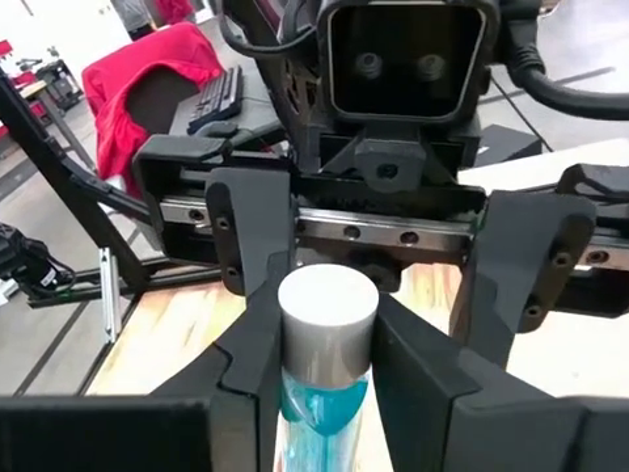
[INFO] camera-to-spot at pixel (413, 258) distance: 16 cm.
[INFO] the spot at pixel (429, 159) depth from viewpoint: 15 cm.
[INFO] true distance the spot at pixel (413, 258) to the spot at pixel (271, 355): 10 cm.
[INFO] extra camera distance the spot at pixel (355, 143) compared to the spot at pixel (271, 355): 7 cm.
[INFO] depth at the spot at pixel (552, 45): 313 cm.
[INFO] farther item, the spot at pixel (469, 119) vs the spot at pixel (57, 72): The spot at pixel (57, 72).
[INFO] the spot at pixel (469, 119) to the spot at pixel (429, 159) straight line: 2 cm.
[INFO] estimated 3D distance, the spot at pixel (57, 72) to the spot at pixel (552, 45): 463 cm.
